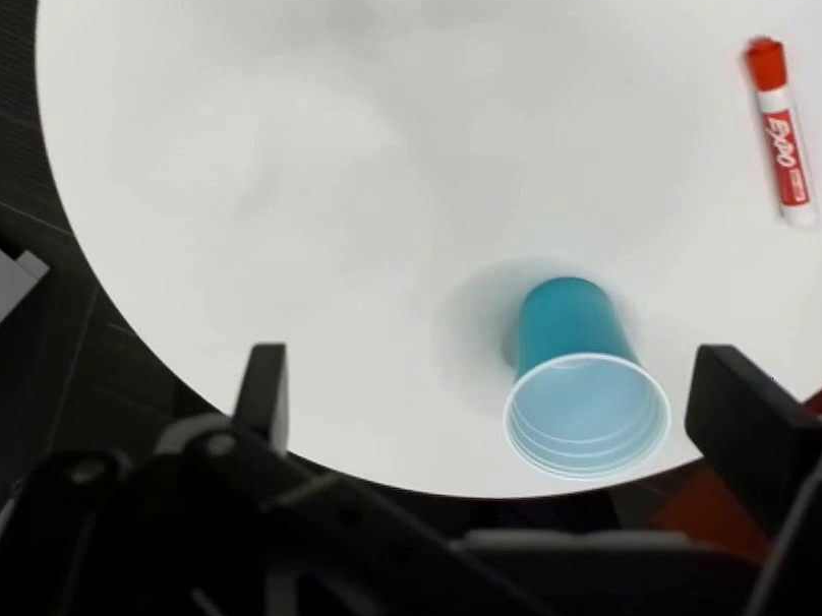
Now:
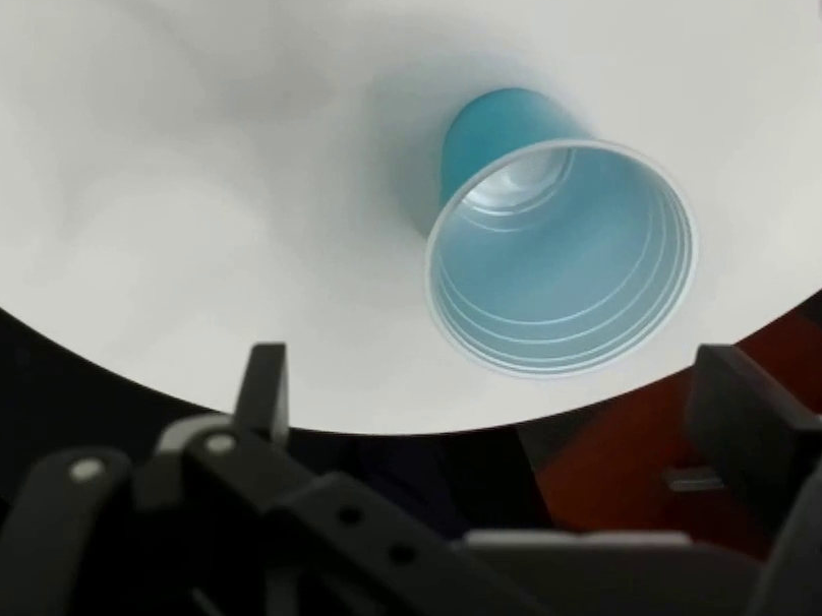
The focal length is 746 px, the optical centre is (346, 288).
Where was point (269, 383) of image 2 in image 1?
on the gripper
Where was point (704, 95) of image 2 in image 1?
[699, 276]
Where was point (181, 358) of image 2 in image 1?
[349, 451]
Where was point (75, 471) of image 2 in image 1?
on the gripper
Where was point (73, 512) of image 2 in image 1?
on the gripper
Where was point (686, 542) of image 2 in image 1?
on the gripper
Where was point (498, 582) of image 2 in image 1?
on the gripper
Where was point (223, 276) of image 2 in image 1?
[375, 399]
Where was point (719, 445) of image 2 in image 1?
on the gripper
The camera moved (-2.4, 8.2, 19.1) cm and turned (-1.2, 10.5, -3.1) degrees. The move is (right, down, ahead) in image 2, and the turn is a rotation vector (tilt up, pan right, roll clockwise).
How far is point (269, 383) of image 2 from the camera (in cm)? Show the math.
In image 1: it moves with the camera, so can't triangulate
Estimated depth ~ 13.7 cm
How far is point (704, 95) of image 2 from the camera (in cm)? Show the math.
In image 1: (699, 276)
Lens distortion: small
With the camera's turn undone = (699, 276) rotated by (1.2, -10.5, 3.1) degrees = (544, 276)
Parallax in y = 276 - 95 = 181 px
Pixels from centre = 276 - 288 = -12 px
Depth = (focal length * move down - pixels from centre * move ahead) / parallax = (746 * 8.2 - (-12) * 19.1) / 181 = (6117.2 - (-229.2)) / 181 = 6346.4 / 181 = 35.1 cm
